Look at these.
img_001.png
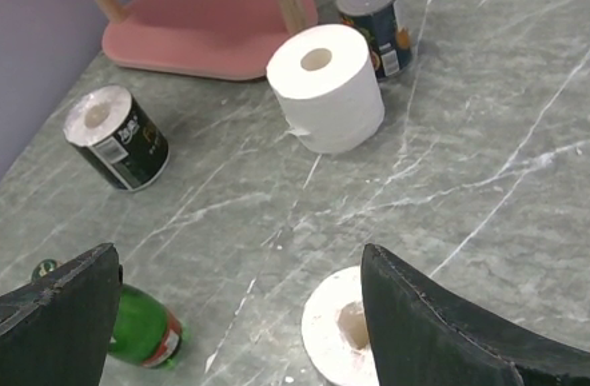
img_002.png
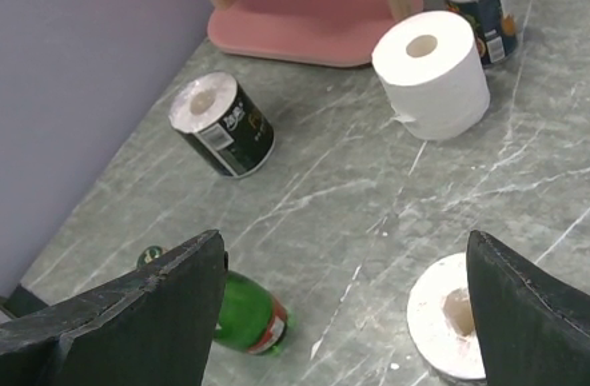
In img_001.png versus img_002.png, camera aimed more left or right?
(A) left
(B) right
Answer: (B)
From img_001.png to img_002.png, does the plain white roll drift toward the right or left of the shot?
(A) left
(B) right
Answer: (B)
